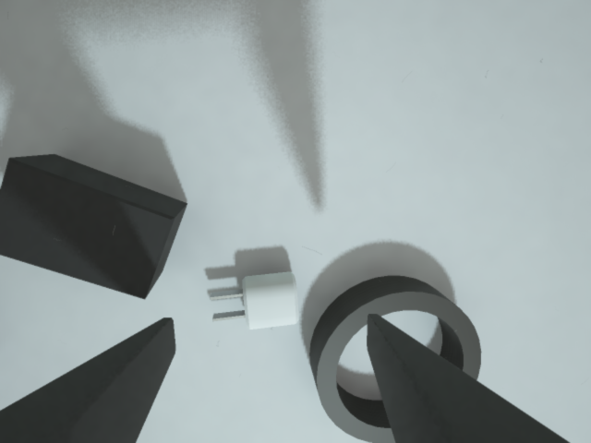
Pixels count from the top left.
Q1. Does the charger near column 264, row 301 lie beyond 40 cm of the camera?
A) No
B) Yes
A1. A)

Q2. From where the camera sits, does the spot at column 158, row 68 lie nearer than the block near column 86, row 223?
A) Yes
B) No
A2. B)

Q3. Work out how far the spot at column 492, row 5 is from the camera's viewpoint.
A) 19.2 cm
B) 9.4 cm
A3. A)

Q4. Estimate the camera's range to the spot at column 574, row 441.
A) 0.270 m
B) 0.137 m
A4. A)

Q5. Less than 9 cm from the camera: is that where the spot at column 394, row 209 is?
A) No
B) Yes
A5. A)

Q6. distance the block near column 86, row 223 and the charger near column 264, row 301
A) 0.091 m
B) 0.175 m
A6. A)

